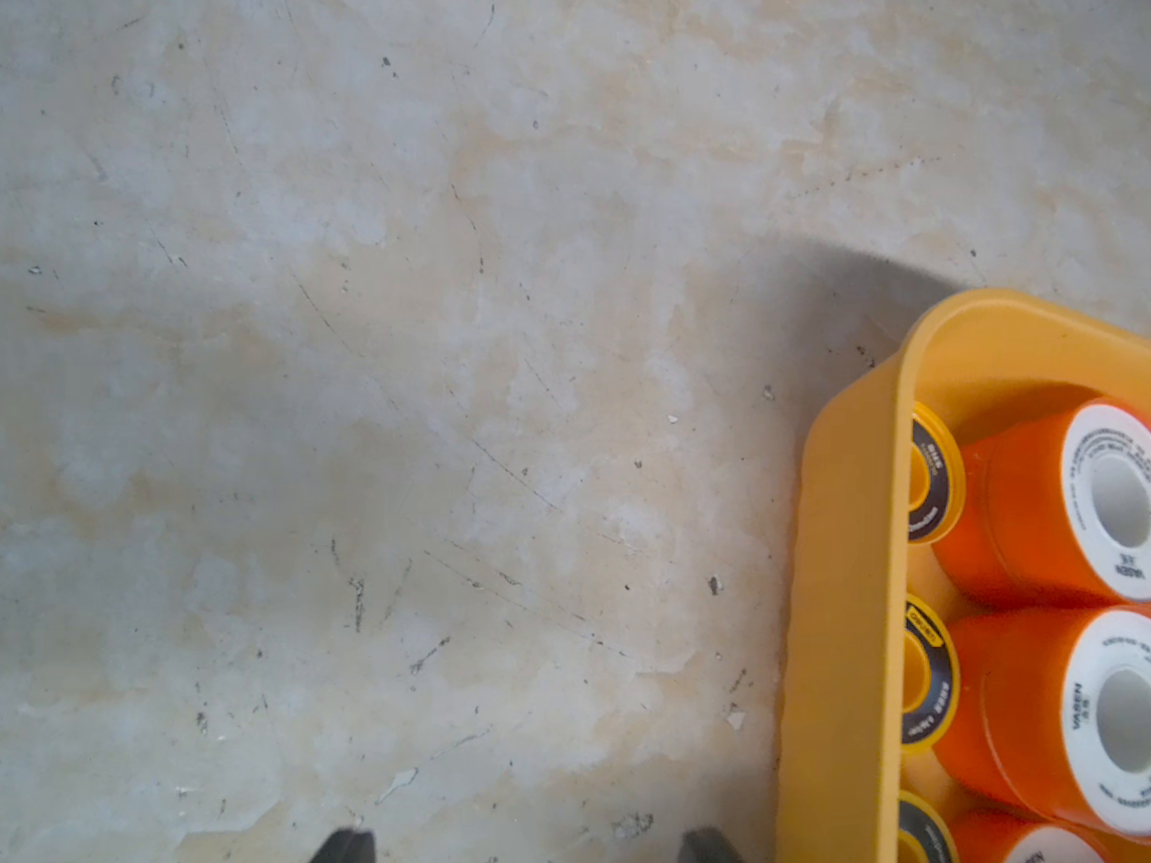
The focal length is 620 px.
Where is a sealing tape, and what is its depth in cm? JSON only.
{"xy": [1077, 531], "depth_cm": 21.0}
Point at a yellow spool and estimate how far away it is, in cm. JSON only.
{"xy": [936, 466], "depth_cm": 23.8}
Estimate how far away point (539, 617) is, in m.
0.215
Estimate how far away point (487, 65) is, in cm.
25.2
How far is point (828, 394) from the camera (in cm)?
26.2
